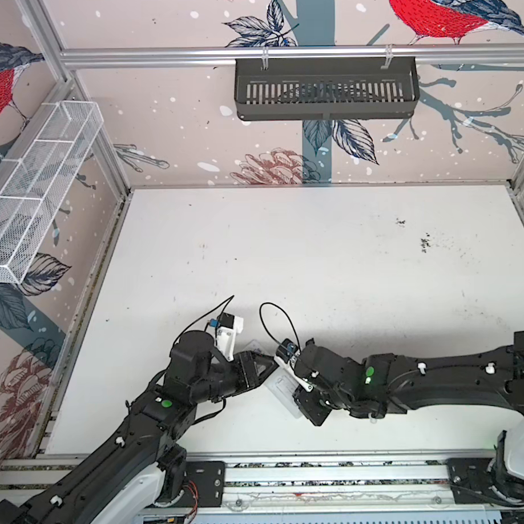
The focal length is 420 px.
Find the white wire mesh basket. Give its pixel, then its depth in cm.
(3, 241), 72.9 cm
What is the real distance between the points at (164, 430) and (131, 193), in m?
0.856
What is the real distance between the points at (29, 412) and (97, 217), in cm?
54.3
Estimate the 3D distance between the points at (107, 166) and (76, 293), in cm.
37.7
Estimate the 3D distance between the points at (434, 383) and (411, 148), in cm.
80.3
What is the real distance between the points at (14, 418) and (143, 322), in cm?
29.3
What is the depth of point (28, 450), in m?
0.845
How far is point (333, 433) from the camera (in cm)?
80.8
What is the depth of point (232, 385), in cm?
73.3
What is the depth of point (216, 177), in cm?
128.3
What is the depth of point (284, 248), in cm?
110.7
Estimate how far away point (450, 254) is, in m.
1.087
